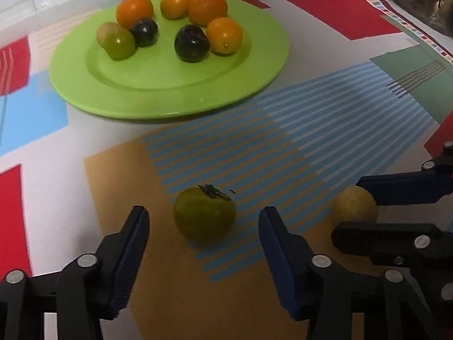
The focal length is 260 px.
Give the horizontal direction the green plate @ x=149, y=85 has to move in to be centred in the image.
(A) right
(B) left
A
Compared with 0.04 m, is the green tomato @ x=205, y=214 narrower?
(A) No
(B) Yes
B
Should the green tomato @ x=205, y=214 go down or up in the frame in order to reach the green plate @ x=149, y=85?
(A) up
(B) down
A
